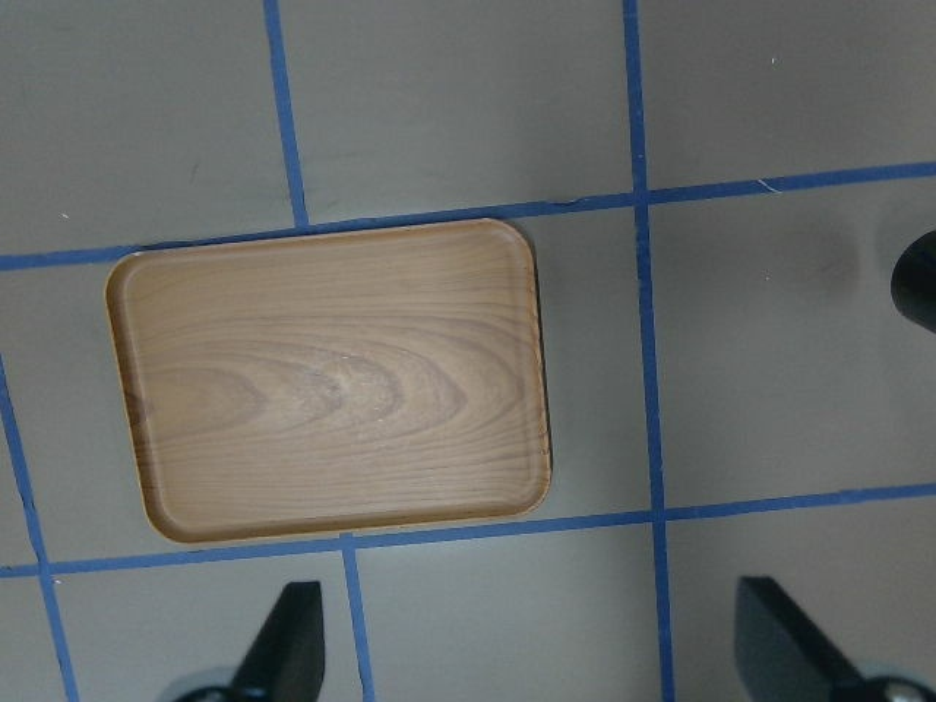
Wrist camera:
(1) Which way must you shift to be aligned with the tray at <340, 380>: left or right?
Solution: Left
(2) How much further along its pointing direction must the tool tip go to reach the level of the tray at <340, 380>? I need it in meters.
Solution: 0.347 m
